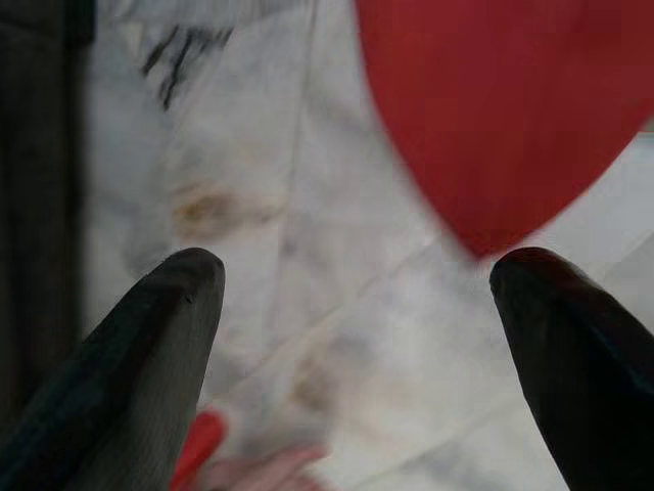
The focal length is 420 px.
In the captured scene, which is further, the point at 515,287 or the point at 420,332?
the point at 420,332

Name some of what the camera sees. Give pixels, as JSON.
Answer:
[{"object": "red pillow", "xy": [491, 114]}]

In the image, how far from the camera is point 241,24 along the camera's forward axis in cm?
70.8

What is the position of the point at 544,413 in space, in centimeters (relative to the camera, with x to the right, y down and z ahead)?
(4.1, 3.3, 7.9)

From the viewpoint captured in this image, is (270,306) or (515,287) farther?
(270,306)

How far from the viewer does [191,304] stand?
0.08 m

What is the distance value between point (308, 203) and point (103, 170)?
1.545ft

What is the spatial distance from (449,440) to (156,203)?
0.74 meters

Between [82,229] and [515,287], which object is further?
[82,229]

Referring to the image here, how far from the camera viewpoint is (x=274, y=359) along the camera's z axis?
835 mm

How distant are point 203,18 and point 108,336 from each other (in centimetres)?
81.0

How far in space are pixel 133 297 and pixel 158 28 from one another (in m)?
0.86

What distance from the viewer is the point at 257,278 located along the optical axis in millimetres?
809

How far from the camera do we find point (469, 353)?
70.8 cm

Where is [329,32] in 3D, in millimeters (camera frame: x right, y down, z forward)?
(-3, -344, 668)

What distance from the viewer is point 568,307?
7.1cm

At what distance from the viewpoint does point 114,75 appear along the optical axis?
32.67 inches

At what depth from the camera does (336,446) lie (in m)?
0.84
